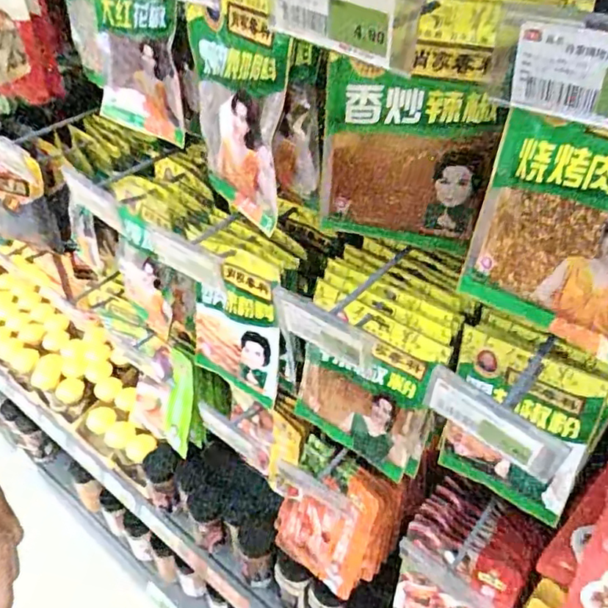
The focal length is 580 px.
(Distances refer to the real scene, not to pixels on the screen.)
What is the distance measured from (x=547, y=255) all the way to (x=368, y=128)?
6.68 inches

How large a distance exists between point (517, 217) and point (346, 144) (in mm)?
159

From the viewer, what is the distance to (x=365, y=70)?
408 millimetres

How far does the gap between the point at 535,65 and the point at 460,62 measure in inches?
5.63

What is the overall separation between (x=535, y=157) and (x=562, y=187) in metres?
0.024

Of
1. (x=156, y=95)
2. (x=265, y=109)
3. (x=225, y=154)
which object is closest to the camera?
(x=265, y=109)

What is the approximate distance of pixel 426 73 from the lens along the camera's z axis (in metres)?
0.400

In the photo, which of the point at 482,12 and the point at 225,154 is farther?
the point at 225,154

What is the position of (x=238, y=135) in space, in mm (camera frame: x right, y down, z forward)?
(-53, -137, 475)

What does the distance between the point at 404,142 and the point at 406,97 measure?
0.039m

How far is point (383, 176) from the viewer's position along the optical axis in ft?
1.557

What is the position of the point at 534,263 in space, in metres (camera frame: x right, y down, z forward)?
(0.146, -0.026, 0.370)

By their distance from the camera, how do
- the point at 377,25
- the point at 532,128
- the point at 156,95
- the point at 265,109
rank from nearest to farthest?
the point at 377,25 → the point at 532,128 → the point at 265,109 → the point at 156,95

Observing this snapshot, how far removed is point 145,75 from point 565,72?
42.8cm

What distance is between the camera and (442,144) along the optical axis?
437mm

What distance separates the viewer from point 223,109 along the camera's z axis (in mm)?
481

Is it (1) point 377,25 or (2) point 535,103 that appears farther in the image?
(1) point 377,25

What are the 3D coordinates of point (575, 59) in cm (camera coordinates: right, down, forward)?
(11.3, -10.2, 24.2)

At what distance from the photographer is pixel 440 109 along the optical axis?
1.360ft

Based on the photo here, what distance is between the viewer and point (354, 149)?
1.530 feet

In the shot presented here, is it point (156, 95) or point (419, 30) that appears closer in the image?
point (419, 30)

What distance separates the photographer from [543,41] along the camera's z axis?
248 mm

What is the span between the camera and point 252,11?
0.414m
